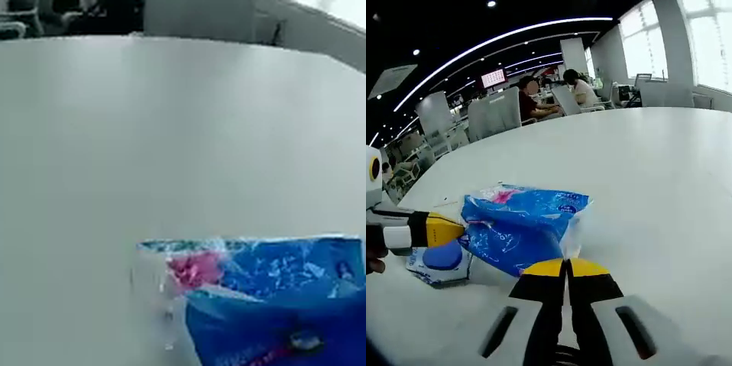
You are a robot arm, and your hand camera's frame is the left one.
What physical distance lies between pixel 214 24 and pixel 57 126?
8.299 ft

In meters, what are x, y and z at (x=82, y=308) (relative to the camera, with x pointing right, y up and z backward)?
(-0.065, -0.077, -0.229)

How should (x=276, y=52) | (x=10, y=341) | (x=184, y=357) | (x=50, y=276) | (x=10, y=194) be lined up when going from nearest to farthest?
1. (x=184, y=357)
2. (x=10, y=341)
3. (x=50, y=276)
4. (x=10, y=194)
5. (x=276, y=52)

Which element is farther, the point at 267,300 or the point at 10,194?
the point at 10,194

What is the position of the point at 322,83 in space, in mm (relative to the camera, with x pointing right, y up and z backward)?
(283, 210, -749)

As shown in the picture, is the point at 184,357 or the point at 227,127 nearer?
the point at 184,357

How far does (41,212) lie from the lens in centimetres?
29.6

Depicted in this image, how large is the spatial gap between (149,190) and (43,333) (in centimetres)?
16.7

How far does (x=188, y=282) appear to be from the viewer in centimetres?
12.2

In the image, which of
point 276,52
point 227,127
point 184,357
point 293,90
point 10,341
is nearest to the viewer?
point 184,357

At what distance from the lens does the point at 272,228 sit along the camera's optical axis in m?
0.324

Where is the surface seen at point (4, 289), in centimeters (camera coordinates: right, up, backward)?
(-11.8, -6.7, -22.9)

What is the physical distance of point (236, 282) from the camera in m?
0.126

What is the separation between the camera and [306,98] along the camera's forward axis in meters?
0.638

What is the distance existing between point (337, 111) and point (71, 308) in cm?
55.5

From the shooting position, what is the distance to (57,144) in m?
0.385

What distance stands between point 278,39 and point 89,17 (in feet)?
3.956

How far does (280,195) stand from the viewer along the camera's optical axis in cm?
36.9

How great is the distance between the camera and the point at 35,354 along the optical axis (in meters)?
0.196

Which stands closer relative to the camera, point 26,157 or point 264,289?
point 264,289

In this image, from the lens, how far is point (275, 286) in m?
0.124

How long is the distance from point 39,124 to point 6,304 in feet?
0.804

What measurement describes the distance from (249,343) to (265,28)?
101.21 inches
